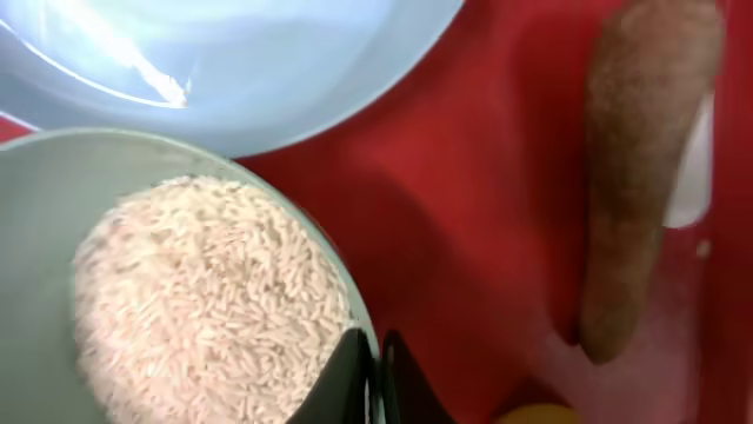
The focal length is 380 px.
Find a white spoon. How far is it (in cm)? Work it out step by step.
Position in the image: (695, 165)
Endpoints: (683, 228), (714, 119)
Size in the image = √((714 − 683)² + (228 − 119)²) = 113 px
Real size ≈ 4.1 cm
Distance = focal length × real size / size in the image = 380 × 4.1 / 113 = 13.8 cm
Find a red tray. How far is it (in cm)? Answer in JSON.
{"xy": [471, 212], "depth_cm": 14.2}
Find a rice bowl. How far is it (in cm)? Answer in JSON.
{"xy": [59, 190], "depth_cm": 11.0}
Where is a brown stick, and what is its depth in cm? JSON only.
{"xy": [641, 165], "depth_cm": 11.4}
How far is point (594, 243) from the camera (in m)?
0.132
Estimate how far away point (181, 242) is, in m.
0.118
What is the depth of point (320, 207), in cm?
13.6
